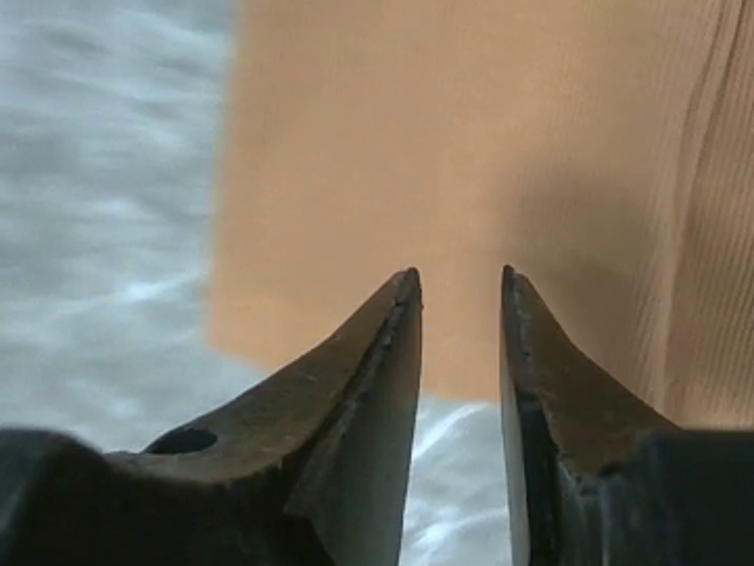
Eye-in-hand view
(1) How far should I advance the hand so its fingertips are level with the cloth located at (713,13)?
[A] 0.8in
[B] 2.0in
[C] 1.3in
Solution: B
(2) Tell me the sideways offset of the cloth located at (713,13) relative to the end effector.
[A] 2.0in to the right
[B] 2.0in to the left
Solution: A
